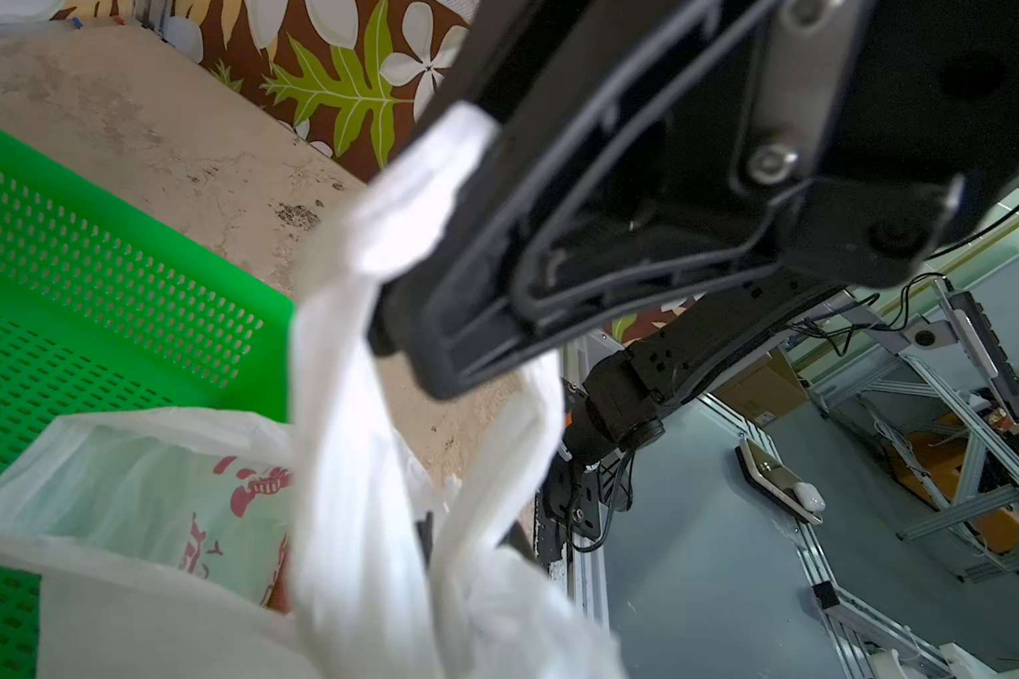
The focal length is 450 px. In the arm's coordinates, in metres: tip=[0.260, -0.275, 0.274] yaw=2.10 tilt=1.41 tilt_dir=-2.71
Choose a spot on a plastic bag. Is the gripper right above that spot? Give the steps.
Plastic bag: pixel (391, 628)
Where the gripper would land: (469, 546)
Offset right in the image: about -0.021 m
Offset up in the image: about -0.021 m
Image right, in the arm's axes = (cos(yaw), sin(yaw)) = (cos(2.10), sin(2.10)) = (-0.505, 0.863)
Image up, in the arm's axes = (-sin(yaw), cos(yaw)) = (-0.863, -0.505)
Move = offset right * image right + offset up * image up = -0.021 * (-0.505, 0.863) + (-0.021) * (-0.863, -0.505) = (0.029, -0.008) m
New position = tip + move = (0.260, -0.275) + (0.029, -0.008) = (0.289, -0.283) m
Distance to move = sqrt(0.029^2 + (-0.008)^2) = 0.030 m
Lined up (within 0.02 m)? 0.030 >= 0.02, so no
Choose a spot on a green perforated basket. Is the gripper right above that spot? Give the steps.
Green perforated basket: pixel (28, 305)
Where the gripper would land: (469, 546)
Offset right in the image: about -0.213 m
Offset up in the image: about 0.198 m
Image right, in the arm's axes = (cos(yaw), sin(yaw)) = (cos(2.10), sin(2.10)) = (-0.505, 0.863)
Image up, in the arm's axes = (-sin(yaw), cos(yaw)) = (-0.863, -0.505)
Move = offset right * image right + offset up * image up = -0.213 * (-0.505, 0.863) + 0.198 * (-0.863, -0.505) = (-0.063, -0.284) m
New position = tip + move = (0.260, -0.275) + (-0.063, -0.284) = (0.197, -0.559) m
Distance to move = sqrt((-0.063)^2 + (-0.284)^2) = 0.291 m
Lined up (within 0.02 m)? 0.291 >= 0.02, so no
